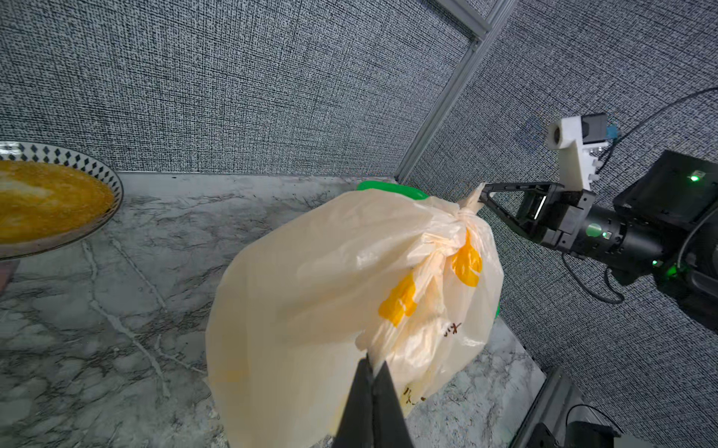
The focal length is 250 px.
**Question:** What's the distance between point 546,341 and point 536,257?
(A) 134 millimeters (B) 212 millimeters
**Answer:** (B) 212 millimeters

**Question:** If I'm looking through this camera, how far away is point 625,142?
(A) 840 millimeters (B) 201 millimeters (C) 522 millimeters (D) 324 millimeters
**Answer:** (C) 522 millimeters

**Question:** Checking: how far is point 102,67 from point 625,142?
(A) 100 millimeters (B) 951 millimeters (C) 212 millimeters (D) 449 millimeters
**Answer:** (B) 951 millimeters

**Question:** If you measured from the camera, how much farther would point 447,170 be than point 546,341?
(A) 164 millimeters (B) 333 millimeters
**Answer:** (A) 164 millimeters

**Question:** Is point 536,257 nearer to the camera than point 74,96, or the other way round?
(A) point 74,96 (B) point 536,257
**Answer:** (A) point 74,96

